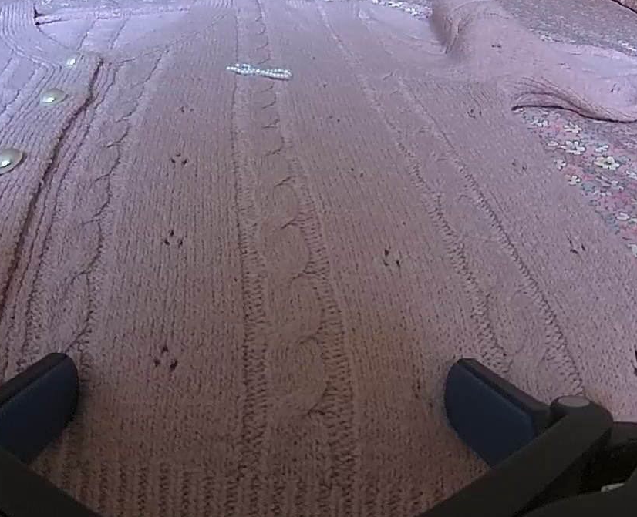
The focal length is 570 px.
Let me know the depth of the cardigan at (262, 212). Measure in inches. 6.5 in
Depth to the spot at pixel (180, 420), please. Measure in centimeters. 10.8 cm
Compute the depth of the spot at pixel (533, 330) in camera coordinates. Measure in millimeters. 126 mm
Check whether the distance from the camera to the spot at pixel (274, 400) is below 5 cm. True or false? False
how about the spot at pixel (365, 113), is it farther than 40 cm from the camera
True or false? False
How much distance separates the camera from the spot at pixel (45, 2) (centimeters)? 38.8 cm
